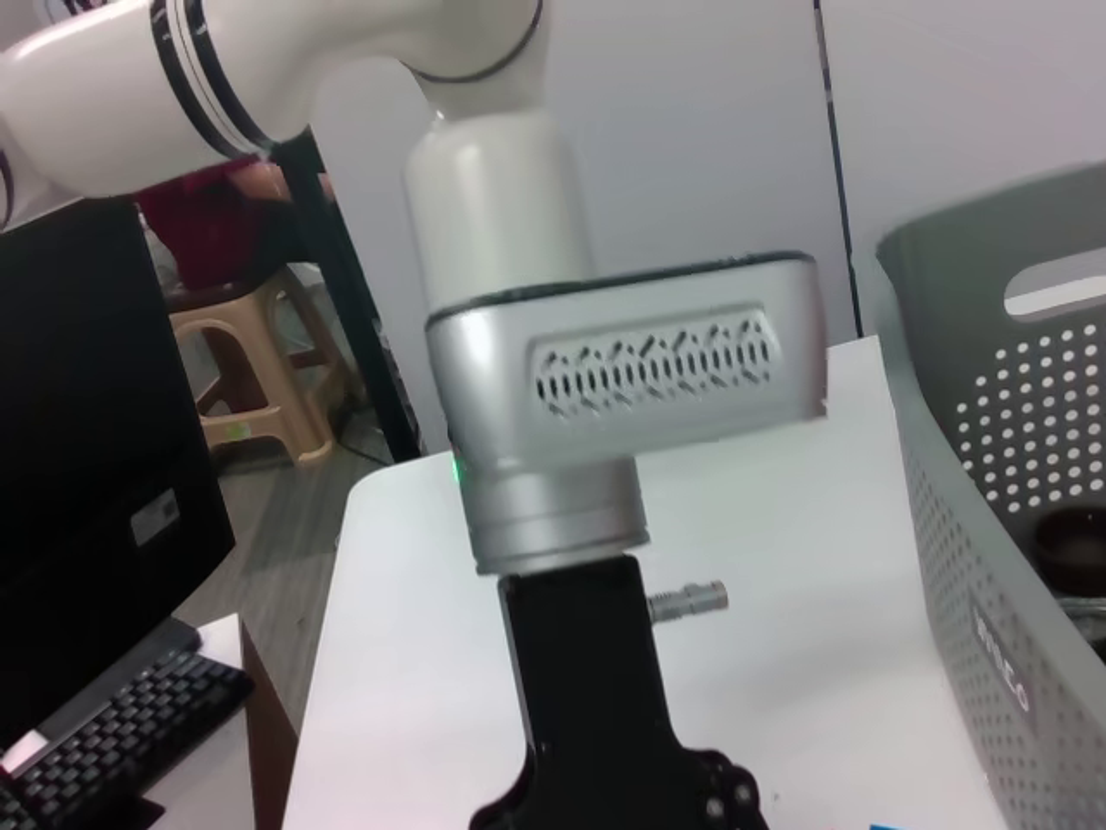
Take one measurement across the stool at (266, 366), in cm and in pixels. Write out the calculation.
Actual size: about 43.4 cm
Edge pixels: (242, 281), (295, 462)
Size in pixels = sqrt((295 - 242)^2 + (462 - 281)^2) = 189 px
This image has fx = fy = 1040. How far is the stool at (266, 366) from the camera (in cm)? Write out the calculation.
Depth = focal length * actual size / size in pixels = 1040 * 43.4 / 189 = 238.8 cm
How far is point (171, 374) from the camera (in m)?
0.862
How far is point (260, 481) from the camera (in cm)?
243.6
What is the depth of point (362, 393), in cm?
271.6
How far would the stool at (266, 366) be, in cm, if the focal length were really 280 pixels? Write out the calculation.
Depth = focal length * actual size / size in pixels = 280 * 43.4 / 189 = 64.3 cm
